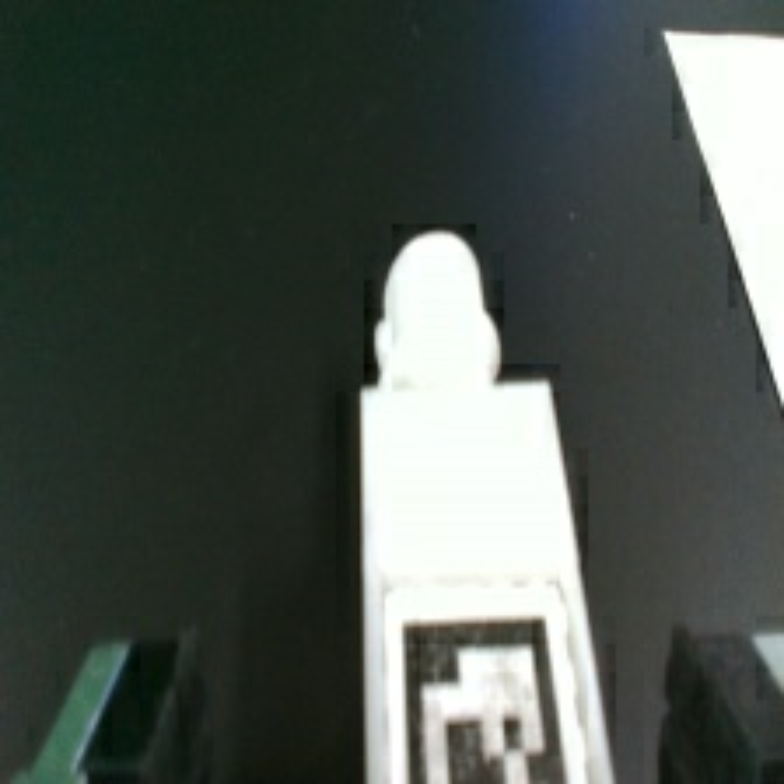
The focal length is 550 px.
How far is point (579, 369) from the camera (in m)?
0.129
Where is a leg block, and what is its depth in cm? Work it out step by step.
Pixel: (456, 526)
Endpoints: (363, 510), (570, 506)
Span in the image = √((570 − 363)² + (510 − 506)²) = 207 px
Real span ≈ 3.0 cm
Depth = focal length × real span / span in the image = 550 × 3.0 / 207 = 8.0 cm
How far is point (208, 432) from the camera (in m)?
0.118
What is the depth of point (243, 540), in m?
0.109
